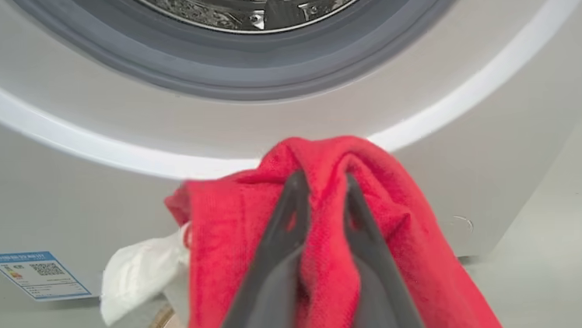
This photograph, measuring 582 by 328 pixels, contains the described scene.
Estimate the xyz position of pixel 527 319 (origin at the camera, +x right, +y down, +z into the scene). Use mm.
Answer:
(287, 189, 454)

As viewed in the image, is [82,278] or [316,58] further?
[82,278]

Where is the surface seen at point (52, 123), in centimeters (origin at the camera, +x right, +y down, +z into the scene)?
(-17.3, -3.0, 29.1)

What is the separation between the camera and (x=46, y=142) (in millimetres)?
290

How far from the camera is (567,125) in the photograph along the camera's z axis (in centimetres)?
30.5

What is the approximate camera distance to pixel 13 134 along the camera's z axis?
0.283m

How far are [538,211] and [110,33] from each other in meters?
0.604

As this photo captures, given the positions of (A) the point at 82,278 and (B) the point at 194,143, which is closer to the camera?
(B) the point at 194,143

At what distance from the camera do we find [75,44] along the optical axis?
0.254 m

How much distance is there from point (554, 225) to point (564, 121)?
31.4 cm

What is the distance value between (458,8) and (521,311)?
399mm

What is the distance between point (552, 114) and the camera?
29.3 centimetres

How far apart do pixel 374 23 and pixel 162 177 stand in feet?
0.673

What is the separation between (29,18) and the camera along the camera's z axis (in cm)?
23.7

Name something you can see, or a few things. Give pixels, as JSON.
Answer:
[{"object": "red fabric", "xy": [422, 259]}]

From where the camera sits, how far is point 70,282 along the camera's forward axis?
458 millimetres

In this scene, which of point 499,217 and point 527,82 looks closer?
point 527,82

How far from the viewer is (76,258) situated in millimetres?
416
